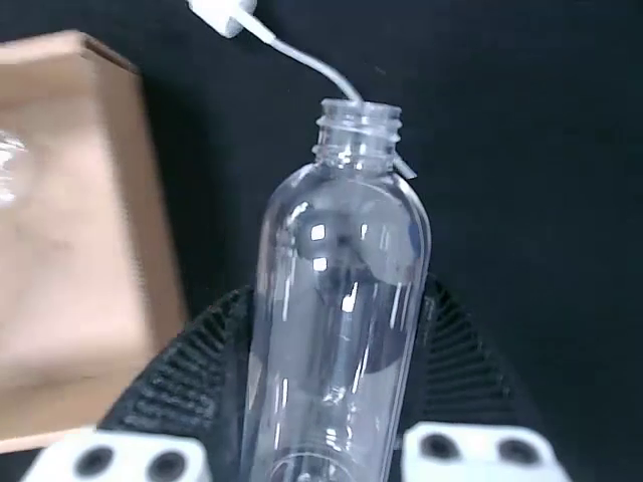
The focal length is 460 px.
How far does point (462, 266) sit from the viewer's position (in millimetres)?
219

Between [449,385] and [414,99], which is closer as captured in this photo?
[449,385]

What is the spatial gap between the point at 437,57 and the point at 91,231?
0.596 feet

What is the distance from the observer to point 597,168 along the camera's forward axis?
8.34 inches

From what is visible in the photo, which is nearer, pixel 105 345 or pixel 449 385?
pixel 449 385

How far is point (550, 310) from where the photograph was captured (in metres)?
0.220

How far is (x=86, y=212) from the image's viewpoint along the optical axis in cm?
21.9

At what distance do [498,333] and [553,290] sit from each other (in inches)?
1.29

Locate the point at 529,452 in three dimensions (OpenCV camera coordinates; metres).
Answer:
(0.035, 0.036, 0.075)

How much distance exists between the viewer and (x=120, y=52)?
0.216m

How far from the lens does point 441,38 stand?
21.0 cm

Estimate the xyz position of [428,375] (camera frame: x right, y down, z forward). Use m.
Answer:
(0.024, 0.030, 0.097)

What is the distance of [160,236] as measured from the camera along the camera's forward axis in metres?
0.212

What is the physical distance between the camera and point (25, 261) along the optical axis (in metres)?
0.222

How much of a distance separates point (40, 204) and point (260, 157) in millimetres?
108

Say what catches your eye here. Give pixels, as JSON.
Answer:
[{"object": "clear bottle", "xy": [347, 291]}]

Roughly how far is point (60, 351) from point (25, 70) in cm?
13.1

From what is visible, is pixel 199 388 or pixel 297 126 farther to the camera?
pixel 297 126
